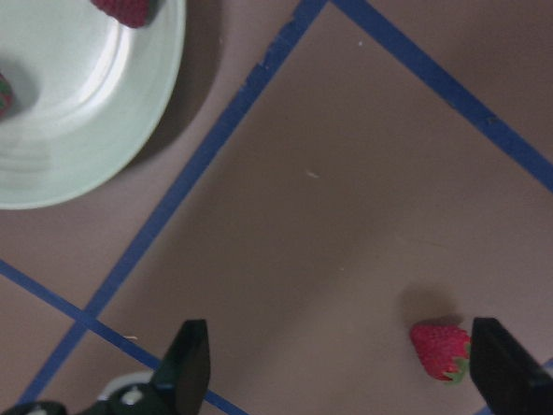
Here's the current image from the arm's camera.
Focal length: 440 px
Q: What advance is still needed to bring the fingertips level with the berry at (x=440, y=350) in millimeters? Tell me briefly.
A: Something like 68 mm.
Q: In this wrist-cam shot, is the berry at (x=440, y=350) on the left or the right side of the fingers? Tell me briefly.
A: From what I can see, right.
Q: In the wrist-mounted camera's picture, how far above or below the tool's aim does the berry at (x=440, y=350) appear in millimeters? Tell me briefly.
A: That's 44 mm down, gripper frame.
